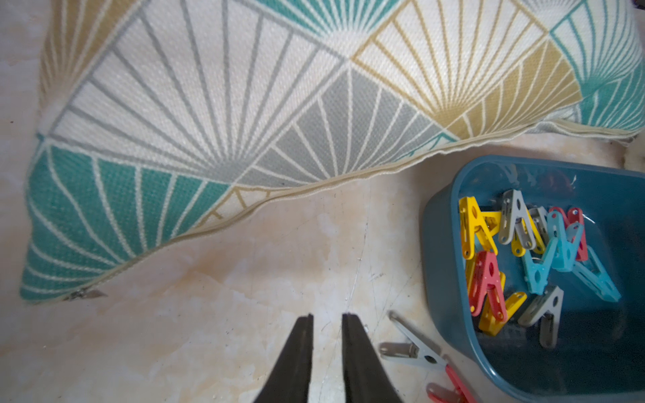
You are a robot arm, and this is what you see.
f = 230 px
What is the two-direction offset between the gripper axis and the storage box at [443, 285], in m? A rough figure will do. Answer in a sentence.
The sideways and vertical offset from the gripper's axis to the storage box at [443, 285] is 0.09 metres to the right and 0.05 metres down.
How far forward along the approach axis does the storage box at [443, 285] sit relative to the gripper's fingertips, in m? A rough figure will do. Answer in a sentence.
The along-axis distance from the fingertips to the storage box at [443, 285] works out to 0.07 metres.
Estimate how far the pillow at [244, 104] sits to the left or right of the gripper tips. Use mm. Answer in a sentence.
The lateral shift required before the jaws line up with the pillow at [244, 104] is 34 millimetres to the left.
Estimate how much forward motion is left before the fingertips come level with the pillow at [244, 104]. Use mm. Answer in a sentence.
In the gripper's forward direction, the gap from the tips to the pillow at [244, 104] measures 40 millimetres.
